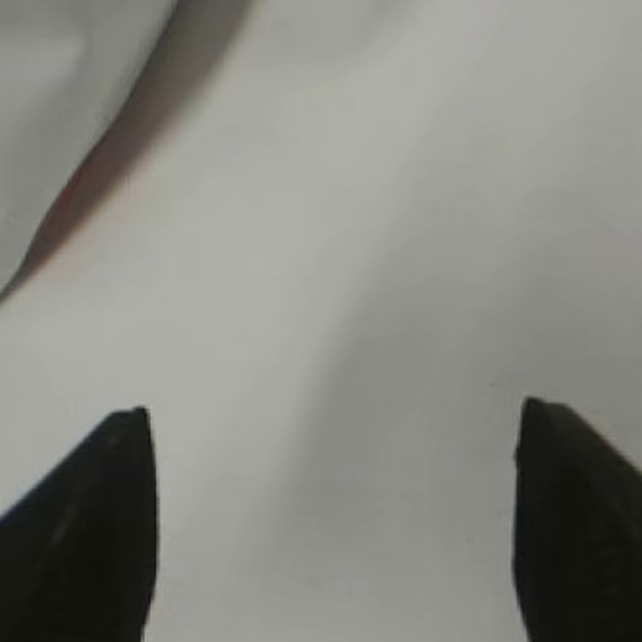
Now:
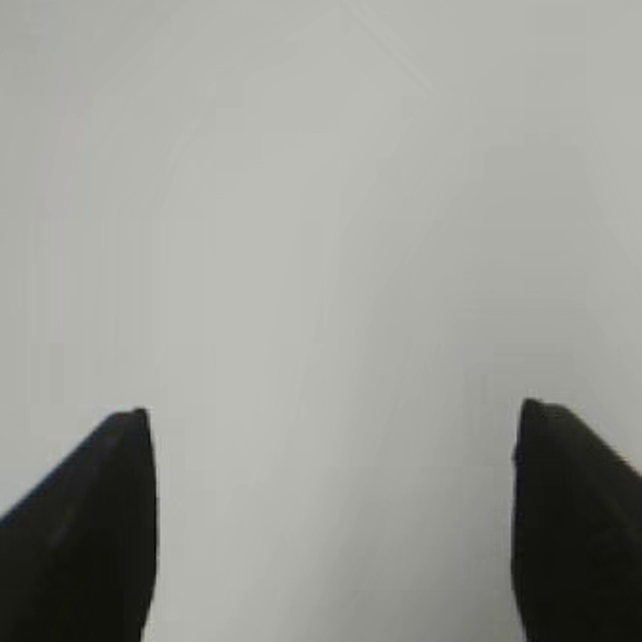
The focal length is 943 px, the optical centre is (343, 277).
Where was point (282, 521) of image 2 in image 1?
out of view
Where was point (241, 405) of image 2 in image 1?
out of view
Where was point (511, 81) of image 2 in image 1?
out of view
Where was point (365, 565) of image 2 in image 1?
out of view
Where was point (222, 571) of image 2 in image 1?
out of view
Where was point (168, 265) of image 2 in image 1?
out of view
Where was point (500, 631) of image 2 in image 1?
out of view
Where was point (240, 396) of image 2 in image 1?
out of view
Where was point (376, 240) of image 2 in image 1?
out of view
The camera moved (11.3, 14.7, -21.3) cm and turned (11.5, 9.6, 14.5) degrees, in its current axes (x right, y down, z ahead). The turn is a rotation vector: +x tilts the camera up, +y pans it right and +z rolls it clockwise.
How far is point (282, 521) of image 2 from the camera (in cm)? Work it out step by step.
In image 1: out of view, so can't triangulate
Estimated depth ≈ 33.8 cm
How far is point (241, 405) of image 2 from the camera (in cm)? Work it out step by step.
In image 1: out of view, so can't triangulate
Estimated depth ≈ 36.1 cm
